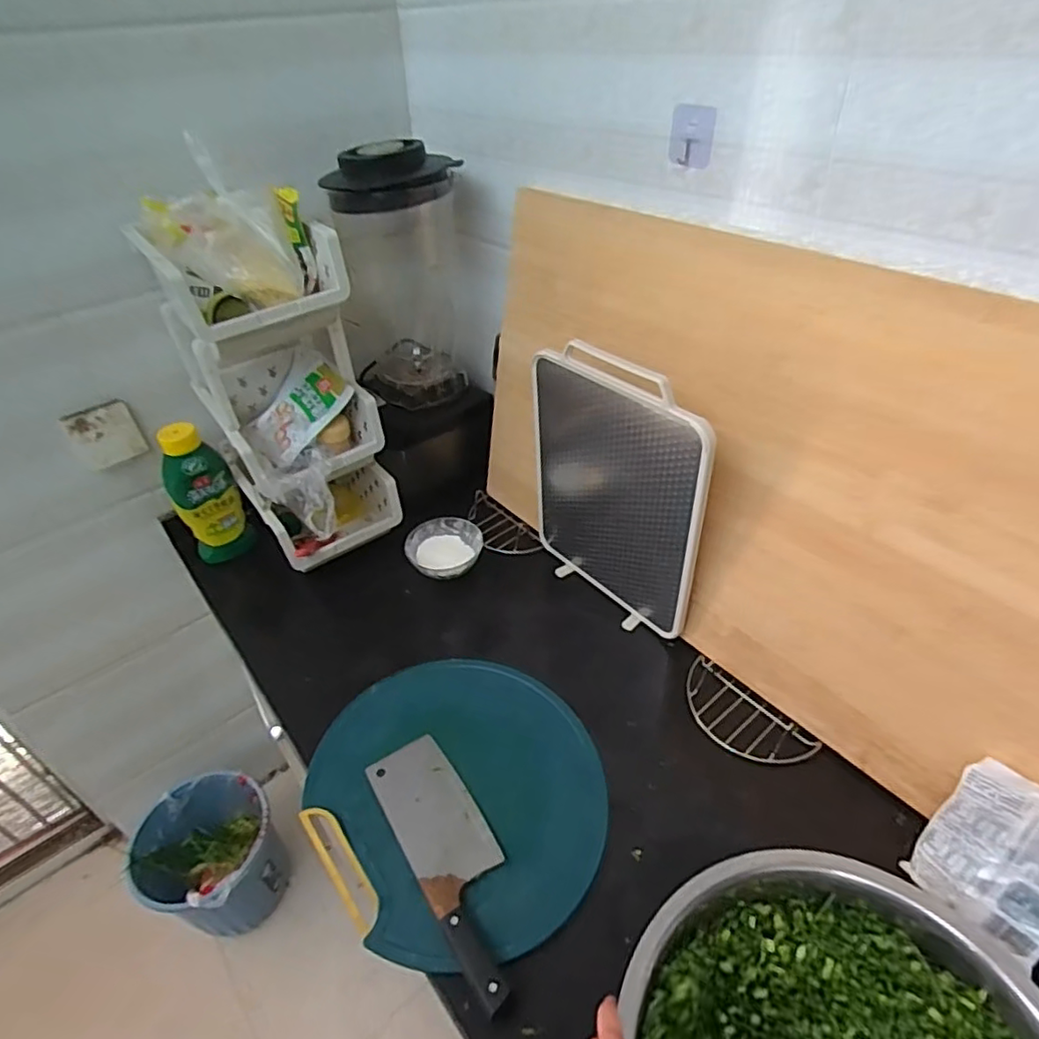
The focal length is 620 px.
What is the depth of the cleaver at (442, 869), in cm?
66.8
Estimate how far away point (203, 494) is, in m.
0.981
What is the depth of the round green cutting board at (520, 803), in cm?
72.1
